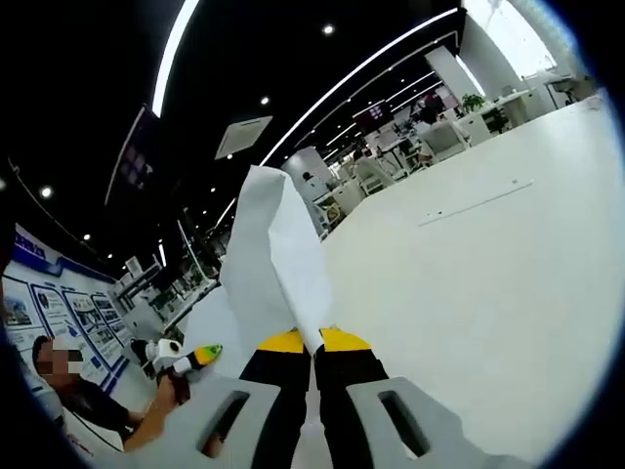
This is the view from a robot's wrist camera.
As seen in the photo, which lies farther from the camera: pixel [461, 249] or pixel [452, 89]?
Pixel [452, 89].
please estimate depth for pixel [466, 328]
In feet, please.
0.5 feet.
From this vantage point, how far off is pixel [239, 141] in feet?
10.4 feet.
